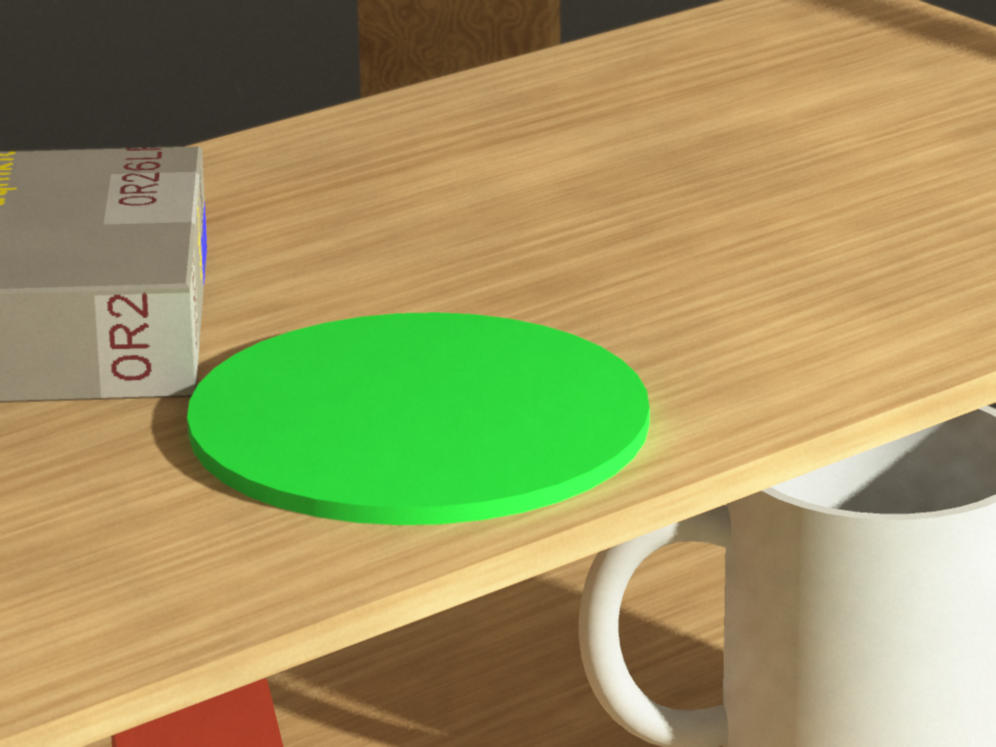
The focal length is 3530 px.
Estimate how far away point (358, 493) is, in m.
0.699
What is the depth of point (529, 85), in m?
0.928
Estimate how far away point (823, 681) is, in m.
0.846
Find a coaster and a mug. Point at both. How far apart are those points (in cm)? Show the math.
Coaster: pixel (418, 418), depth ≈ 73.1 cm
Mug: pixel (835, 604), depth ≈ 83.7 cm
Offset across the image ≈ 10.7 cm
Depth offset = 83.7 - 73.1 = 10.6 cm
Total distance = sqrt(offset across the image^2 + depth offset^2) = sqrt(10.7^2 + 10.6^2) = 15.1 cm
